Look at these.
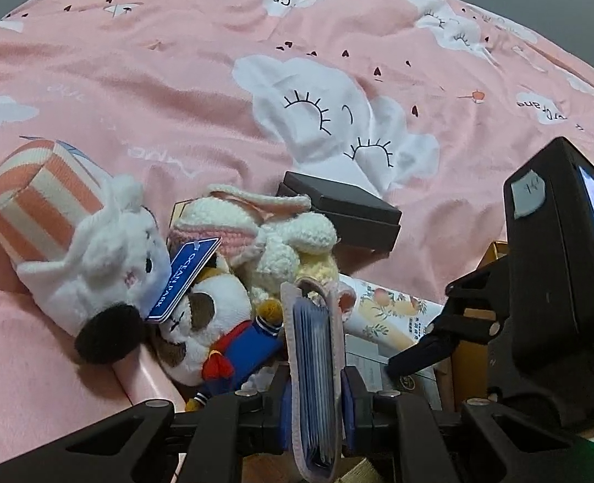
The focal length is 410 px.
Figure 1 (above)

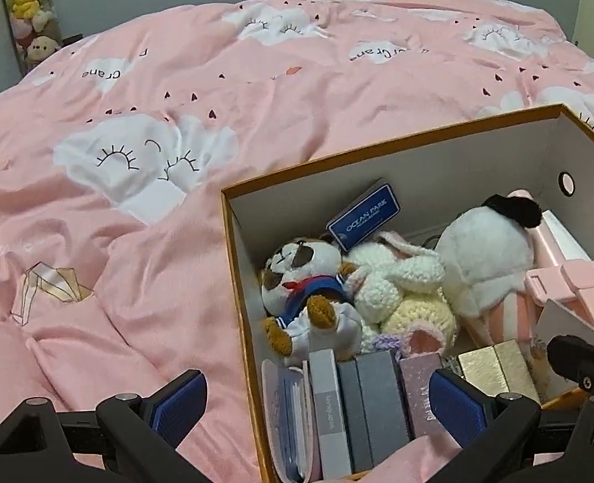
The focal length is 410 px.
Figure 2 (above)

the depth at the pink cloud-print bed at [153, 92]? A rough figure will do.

645mm.

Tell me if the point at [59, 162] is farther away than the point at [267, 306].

Yes.

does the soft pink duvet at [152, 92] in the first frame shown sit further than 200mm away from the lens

Yes.

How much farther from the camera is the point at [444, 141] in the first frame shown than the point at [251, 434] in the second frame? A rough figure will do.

164mm.

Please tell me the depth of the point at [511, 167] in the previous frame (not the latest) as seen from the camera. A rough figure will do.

406mm.

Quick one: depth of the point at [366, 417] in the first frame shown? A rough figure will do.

96mm.

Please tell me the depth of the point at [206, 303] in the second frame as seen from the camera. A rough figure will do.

335mm.

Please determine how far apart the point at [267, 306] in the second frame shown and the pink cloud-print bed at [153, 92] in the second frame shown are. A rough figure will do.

507mm.

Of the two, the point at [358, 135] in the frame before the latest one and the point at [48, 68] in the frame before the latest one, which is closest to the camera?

The point at [48, 68] in the frame before the latest one.

